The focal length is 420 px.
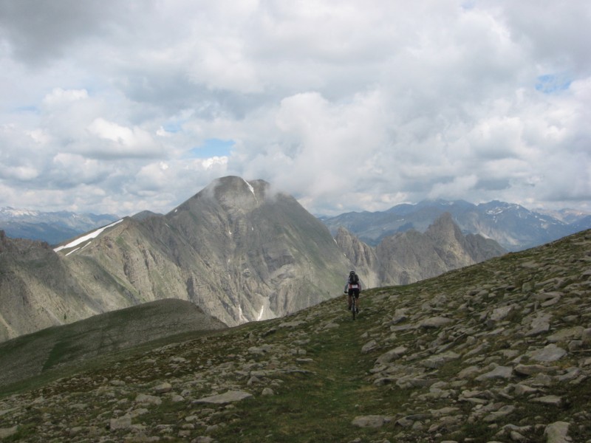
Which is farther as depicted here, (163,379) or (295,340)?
(295,340)

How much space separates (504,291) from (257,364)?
16668 millimetres

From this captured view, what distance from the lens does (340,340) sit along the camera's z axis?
3092 cm

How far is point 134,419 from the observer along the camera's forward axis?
1738 centimetres

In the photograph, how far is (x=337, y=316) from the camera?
124 ft

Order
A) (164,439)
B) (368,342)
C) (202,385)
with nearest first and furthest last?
1. (164,439)
2. (202,385)
3. (368,342)

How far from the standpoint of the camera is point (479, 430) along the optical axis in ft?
38.3

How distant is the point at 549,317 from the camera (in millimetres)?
18906

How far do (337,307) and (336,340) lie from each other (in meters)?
12.2

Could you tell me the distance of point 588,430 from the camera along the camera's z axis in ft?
33.2

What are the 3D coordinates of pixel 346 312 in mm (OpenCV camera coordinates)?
(4750, 8563, 39062)

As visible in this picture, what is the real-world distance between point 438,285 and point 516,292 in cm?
1457

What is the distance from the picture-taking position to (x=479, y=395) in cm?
1411

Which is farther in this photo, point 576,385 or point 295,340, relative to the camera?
point 295,340

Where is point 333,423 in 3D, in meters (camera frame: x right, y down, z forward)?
(1.42, 7.55, 15.55)

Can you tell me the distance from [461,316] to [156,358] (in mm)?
23479

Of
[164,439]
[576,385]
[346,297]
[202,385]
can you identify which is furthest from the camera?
[346,297]

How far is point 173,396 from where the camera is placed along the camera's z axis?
20.0 metres

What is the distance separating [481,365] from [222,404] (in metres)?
11.1

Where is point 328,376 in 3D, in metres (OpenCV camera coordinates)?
(1.79, 8.43, 22.66)

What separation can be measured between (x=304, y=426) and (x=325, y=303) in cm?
3593

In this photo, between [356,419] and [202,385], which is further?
[202,385]

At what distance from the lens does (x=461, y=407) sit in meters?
13.8
